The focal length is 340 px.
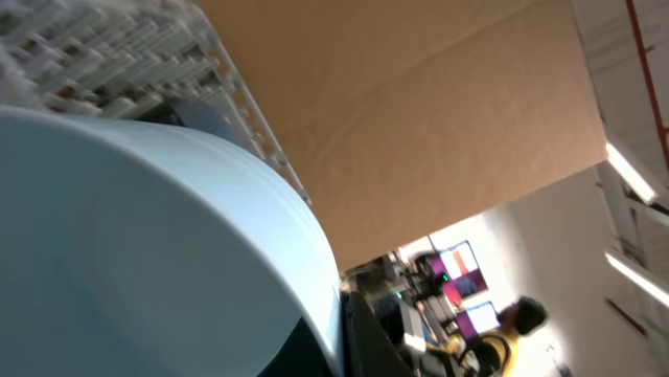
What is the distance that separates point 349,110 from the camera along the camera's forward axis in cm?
81.3

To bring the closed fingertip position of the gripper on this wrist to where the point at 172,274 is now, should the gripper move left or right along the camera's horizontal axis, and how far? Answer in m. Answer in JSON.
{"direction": "left", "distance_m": 0.058}

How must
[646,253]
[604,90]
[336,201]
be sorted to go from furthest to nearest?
[646,253]
[604,90]
[336,201]

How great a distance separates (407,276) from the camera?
2.470 meters

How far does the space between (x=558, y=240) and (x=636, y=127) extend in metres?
1.376

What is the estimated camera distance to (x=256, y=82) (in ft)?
2.651

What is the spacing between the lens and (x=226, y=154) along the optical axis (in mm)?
89

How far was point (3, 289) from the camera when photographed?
0.345ft

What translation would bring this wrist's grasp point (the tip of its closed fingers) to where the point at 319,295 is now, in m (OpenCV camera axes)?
(-0.003, -0.011, -0.022)

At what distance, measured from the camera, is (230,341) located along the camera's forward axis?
130 millimetres

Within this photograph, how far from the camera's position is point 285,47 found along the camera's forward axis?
0.780m

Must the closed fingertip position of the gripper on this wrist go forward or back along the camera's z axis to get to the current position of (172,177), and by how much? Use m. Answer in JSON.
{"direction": "back", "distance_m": 0.035}

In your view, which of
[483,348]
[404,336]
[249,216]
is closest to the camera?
[249,216]

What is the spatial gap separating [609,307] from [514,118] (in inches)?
173.04

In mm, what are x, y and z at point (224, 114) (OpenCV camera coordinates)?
(-239, -157, 716)

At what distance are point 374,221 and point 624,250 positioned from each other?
3.994m

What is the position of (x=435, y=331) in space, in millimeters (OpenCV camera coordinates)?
(689, 1000, 2375)

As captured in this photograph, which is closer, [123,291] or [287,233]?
[287,233]

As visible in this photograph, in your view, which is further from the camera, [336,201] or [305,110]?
[336,201]

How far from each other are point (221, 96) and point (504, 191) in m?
0.702

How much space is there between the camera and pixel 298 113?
0.825 metres

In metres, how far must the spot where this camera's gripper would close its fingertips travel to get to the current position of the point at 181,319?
0.069

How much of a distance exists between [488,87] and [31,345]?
2.785ft

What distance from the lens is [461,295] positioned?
297.3cm

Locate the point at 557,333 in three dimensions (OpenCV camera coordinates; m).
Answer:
(2.640, 1.731, 4.025)

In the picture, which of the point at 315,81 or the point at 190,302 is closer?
the point at 190,302

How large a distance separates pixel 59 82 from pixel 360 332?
46.0 cm
